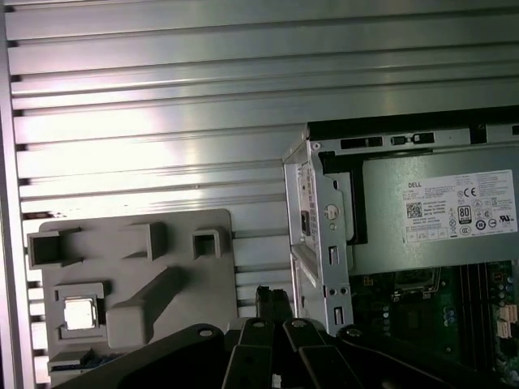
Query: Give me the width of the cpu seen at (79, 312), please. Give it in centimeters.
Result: Somewhere near 3.4 centimeters.
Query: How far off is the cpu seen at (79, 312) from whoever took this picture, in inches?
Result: Somewhere near 13.8 inches.
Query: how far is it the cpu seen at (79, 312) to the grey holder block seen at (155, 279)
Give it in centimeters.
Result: They're about 11.5 centimeters apart.
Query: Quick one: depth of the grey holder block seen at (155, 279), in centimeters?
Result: Looks like 30.9 centimeters.
